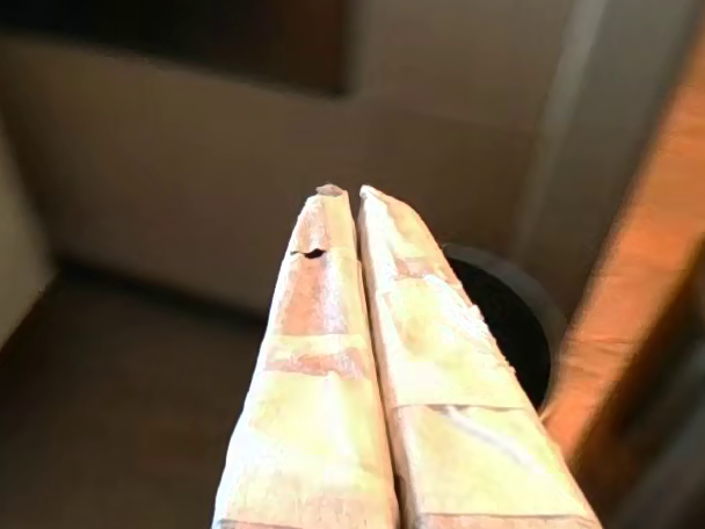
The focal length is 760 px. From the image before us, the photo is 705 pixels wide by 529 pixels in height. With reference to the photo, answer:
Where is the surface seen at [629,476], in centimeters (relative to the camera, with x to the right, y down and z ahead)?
(26.3, 20.4, 75.3)

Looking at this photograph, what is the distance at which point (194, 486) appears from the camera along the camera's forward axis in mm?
815

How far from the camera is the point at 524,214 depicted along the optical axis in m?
0.671

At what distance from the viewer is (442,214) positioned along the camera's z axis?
70.3cm

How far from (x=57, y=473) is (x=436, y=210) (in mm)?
506

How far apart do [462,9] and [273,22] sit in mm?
194

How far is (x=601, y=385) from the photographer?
0.920 metres

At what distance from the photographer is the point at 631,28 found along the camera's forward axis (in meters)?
0.525

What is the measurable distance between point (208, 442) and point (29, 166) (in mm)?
367

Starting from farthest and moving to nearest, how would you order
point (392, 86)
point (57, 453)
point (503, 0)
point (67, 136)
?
point (57, 453)
point (67, 136)
point (392, 86)
point (503, 0)

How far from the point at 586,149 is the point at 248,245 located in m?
0.369

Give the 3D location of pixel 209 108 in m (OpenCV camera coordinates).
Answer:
(-0.132, -0.143, 0.682)

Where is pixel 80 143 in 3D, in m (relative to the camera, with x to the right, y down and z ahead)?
(-0.282, -0.125, 0.759)

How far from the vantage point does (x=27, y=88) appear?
71.4 centimetres

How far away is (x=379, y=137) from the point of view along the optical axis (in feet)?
2.158

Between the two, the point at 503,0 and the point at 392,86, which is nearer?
the point at 503,0

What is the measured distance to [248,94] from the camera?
65.9cm

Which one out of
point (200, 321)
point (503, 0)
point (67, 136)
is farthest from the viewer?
point (200, 321)

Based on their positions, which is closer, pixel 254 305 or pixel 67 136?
pixel 67 136

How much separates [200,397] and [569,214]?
0.476 metres

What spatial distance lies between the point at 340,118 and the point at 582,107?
198 mm

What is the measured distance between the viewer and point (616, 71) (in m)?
0.549

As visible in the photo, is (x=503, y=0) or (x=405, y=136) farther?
(x=405, y=136)
